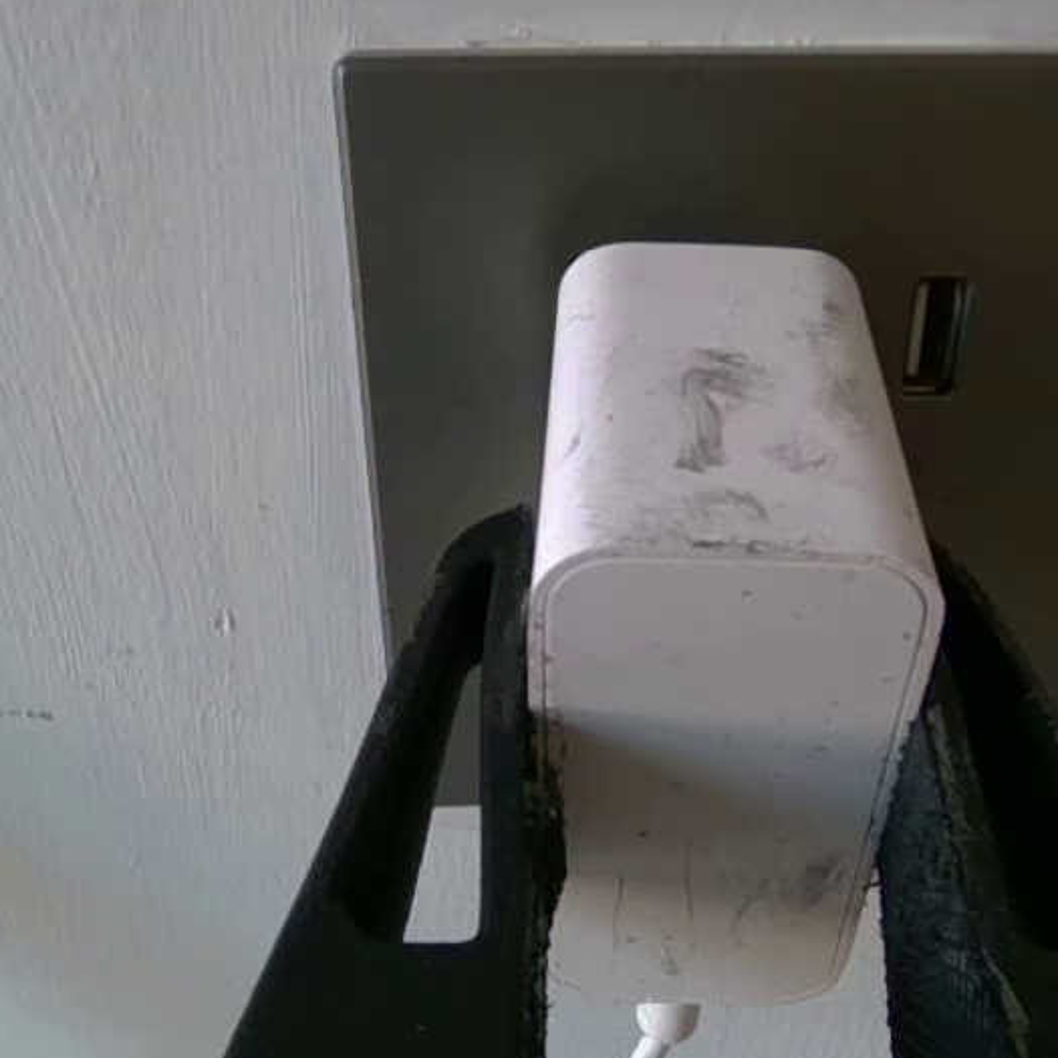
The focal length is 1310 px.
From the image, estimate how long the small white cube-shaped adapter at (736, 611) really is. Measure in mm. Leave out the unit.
70
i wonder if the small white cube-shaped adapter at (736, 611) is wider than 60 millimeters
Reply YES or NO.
NO
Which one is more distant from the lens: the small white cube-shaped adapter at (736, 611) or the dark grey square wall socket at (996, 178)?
dark grey square wall socket
